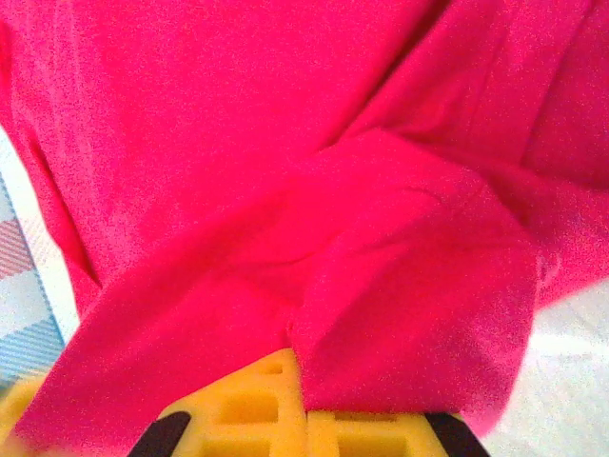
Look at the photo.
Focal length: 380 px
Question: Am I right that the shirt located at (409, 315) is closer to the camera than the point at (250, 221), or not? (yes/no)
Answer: Yes

